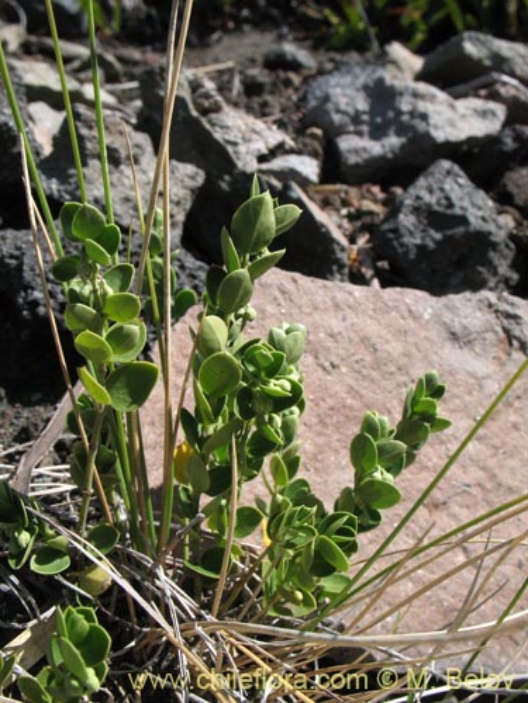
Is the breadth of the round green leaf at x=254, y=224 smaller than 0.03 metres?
yes

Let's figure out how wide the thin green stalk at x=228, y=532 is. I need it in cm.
roughly 0.2 centimetres

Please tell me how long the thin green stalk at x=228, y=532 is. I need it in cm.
roughly 5.3 centimetres

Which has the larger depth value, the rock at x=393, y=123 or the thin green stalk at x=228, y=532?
the rock

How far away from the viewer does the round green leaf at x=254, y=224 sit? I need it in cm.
roughly 45.1 centimetres

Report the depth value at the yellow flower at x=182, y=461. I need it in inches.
roughly 20.2 inches

